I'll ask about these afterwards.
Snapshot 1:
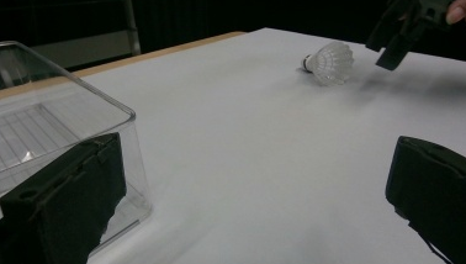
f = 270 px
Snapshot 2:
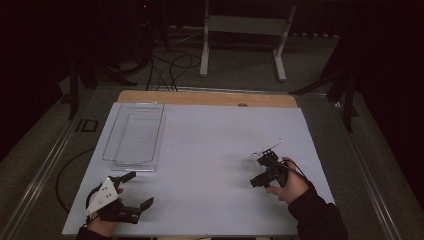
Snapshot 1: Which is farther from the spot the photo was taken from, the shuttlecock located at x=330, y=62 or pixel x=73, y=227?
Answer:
the shuttlecock located at x=330, y=62
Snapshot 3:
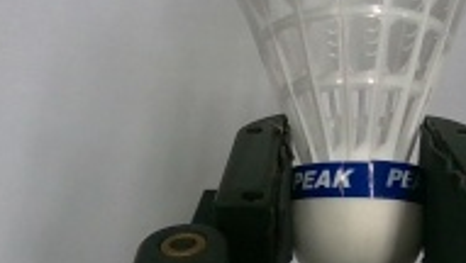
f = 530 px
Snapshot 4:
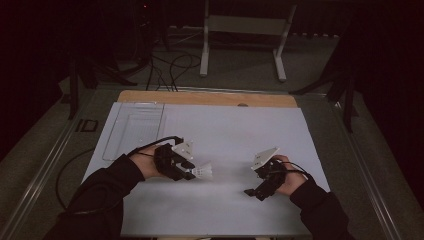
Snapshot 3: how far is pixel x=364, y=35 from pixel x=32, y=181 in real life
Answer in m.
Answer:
~0.17 m
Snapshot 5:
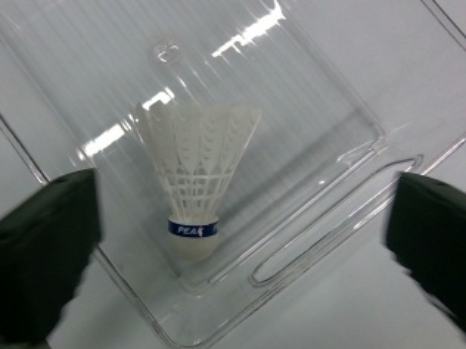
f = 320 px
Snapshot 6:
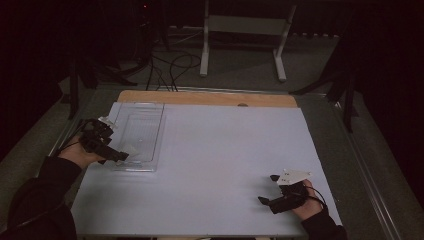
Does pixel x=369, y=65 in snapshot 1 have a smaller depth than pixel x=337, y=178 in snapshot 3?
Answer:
no
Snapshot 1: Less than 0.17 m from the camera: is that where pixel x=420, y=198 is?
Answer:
yes
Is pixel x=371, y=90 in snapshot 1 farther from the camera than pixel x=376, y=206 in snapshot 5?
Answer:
yes
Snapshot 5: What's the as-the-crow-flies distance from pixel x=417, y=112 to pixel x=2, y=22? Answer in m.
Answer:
~0.26 m
